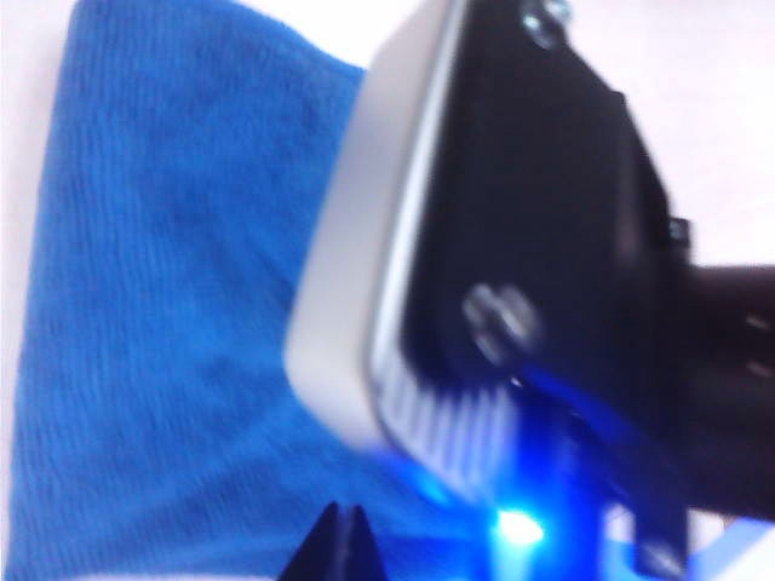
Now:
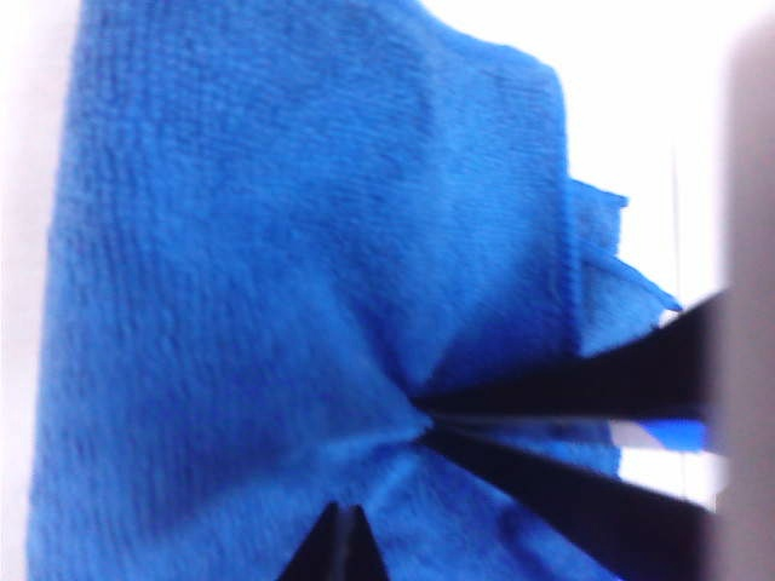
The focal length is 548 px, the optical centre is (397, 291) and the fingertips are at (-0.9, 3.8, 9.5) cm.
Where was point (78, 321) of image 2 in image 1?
[54, 236]
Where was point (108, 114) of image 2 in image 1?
[77, 102]
